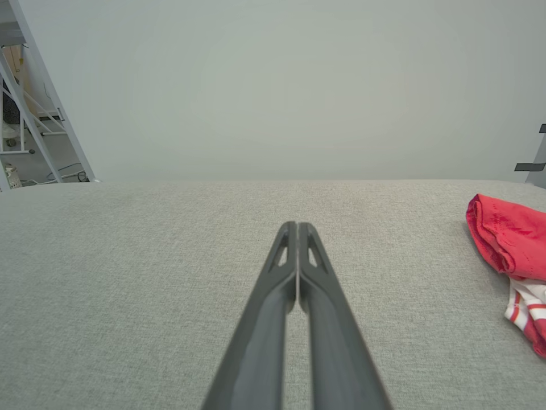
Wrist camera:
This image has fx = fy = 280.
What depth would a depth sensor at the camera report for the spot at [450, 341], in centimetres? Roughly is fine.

approx. 21 cm

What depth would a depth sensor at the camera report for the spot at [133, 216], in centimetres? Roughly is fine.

approx. 41 cm

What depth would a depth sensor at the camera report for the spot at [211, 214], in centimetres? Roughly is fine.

approx. 39 cm

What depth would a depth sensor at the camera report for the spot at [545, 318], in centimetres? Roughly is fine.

approx. 20 cm

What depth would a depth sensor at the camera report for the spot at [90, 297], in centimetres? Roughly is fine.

approx. 28 cm

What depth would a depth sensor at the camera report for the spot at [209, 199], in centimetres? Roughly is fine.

approx. 43 cm

